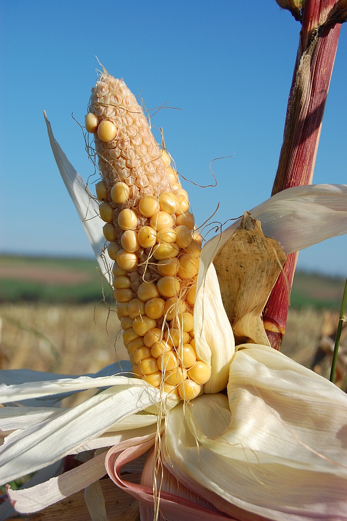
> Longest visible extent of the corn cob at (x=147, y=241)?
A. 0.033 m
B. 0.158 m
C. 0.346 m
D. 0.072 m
B.
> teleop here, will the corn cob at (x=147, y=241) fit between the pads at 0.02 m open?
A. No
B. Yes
A.
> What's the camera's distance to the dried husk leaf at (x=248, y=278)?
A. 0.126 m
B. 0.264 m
B.
